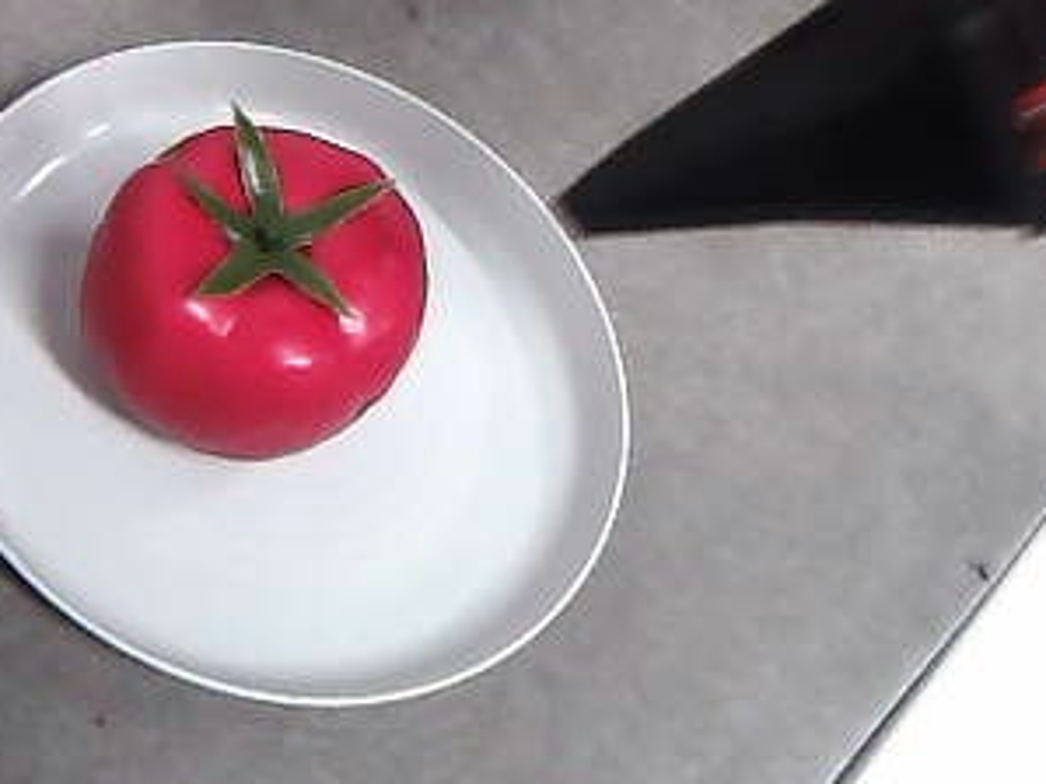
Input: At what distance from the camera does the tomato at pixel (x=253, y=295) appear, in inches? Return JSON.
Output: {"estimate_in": 14.4}
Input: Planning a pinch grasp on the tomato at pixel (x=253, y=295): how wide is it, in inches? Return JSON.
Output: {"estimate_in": 3.2}
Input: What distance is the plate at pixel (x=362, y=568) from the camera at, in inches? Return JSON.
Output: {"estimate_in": 16.3}
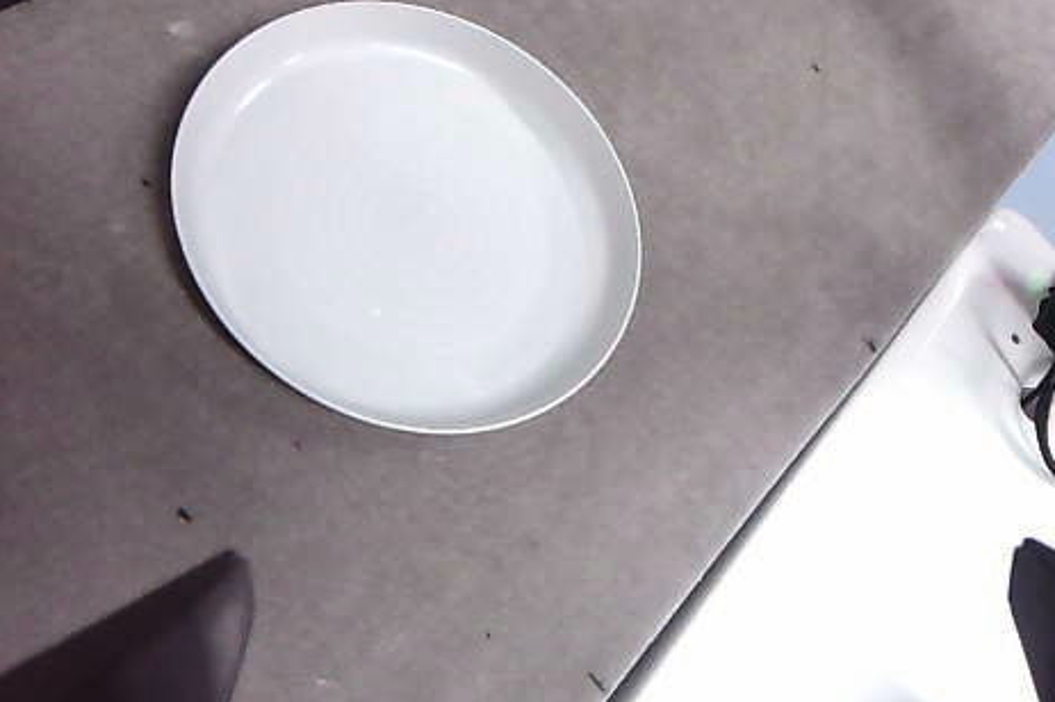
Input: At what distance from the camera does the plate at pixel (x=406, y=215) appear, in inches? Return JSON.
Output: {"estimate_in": 16.5}
